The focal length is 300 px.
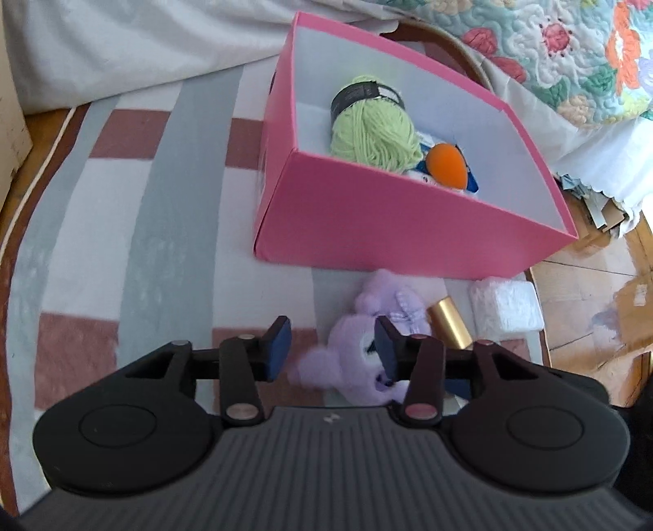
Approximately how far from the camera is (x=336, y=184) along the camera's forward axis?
14.5cm

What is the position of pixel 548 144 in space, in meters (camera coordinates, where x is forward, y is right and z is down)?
(0.361, 0.340, -0.169)

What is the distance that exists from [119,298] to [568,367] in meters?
0.52

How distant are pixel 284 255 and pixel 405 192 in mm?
96

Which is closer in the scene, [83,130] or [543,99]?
[83,130]

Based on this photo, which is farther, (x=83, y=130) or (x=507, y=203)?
(x=507, y=203)

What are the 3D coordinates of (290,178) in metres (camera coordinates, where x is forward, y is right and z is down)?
(0.140, -0.018, -0.035)

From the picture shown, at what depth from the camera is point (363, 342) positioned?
0.17 meters

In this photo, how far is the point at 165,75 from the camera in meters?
0.24

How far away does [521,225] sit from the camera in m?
0.19

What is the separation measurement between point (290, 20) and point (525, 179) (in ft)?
1.08

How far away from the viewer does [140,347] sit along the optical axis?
157 mm

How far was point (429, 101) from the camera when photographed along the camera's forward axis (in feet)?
1.04

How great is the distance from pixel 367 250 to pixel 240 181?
120mm

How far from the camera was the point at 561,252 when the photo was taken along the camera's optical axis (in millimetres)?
440

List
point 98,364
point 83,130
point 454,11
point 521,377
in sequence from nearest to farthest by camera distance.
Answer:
point 521,377 < point 98,364 < point 83,130 < point 454,11

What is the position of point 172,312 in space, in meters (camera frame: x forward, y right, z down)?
(0.176, -0.102, 0.038)

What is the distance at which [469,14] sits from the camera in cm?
24.5

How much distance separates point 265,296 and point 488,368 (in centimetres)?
16.0

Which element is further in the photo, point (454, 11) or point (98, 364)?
point (454, 11)

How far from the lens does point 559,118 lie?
322mm

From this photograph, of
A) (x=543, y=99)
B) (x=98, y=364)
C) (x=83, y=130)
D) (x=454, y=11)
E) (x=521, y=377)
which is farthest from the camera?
(x=543, y=99)

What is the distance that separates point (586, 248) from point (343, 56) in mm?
664
